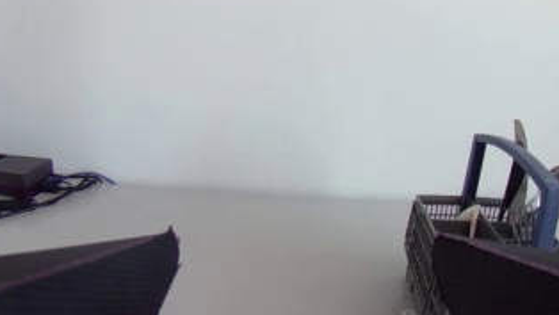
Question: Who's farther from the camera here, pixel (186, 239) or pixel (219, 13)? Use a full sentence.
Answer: Of the two, pixel (186, 239) and pixel (219, 13), the farther is pixel (219, 13).

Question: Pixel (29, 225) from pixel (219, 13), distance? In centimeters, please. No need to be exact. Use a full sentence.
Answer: The estimated distance from pixel (219, 13) to pixel (29, 225) is 52 centimetres.

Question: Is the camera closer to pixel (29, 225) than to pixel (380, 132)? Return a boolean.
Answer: true

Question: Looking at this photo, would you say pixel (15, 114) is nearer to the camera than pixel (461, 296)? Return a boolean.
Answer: false

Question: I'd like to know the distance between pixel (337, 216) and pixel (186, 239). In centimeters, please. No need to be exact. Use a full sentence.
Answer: Pixel (337, 216) and pixel (186, 239) sit about 27 centimetres from each other.

